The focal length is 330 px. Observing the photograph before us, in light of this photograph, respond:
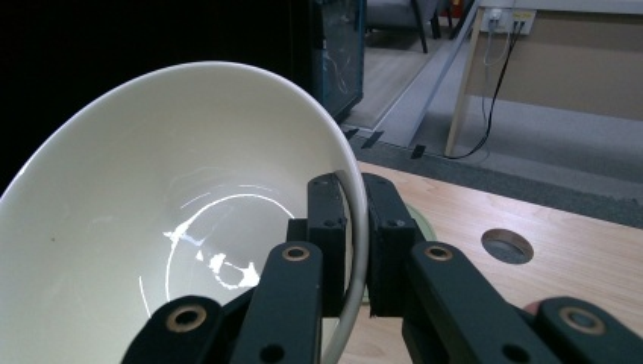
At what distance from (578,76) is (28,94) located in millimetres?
1779

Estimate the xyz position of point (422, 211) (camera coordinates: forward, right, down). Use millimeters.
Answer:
(392, 121, 36)

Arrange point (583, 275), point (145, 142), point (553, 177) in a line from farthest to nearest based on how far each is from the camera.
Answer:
point (553, 177) → point (583, 275) → point (145, 142)

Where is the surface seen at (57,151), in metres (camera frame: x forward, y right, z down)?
(0.136, -0.109, -0.013)

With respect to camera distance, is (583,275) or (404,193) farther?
(404,193)

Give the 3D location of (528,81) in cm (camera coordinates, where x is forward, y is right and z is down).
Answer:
(132.8, 84.3, -40.8)

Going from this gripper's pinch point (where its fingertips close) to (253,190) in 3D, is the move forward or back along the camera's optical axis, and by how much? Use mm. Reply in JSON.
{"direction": "forward", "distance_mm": 65}

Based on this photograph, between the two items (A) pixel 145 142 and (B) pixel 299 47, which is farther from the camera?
(B) pixel 299 47

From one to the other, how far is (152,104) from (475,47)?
1.461m

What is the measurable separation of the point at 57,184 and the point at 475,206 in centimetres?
39.2

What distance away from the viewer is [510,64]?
4.313ft

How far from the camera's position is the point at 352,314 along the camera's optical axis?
79mm

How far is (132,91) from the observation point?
14.5 cm

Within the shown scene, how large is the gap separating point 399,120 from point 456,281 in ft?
6.497

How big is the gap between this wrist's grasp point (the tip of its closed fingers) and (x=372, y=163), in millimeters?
1525

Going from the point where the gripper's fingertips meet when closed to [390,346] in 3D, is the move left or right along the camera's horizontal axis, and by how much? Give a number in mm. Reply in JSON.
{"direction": "right", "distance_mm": 48}

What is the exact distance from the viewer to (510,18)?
3.947ft

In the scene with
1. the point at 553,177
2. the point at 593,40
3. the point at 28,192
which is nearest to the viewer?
the point at 28,192

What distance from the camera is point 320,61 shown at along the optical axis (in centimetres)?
153.3

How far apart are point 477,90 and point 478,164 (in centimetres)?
35.3

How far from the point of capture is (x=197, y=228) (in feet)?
0.587

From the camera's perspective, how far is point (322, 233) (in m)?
0.075

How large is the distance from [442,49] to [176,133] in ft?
11.227

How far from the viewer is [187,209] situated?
0.179 metres

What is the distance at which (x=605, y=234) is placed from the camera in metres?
0.351

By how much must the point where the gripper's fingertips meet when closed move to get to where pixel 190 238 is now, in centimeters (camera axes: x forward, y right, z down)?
(6.6, -8.0, 2.4)

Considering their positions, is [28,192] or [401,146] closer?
[28,192]
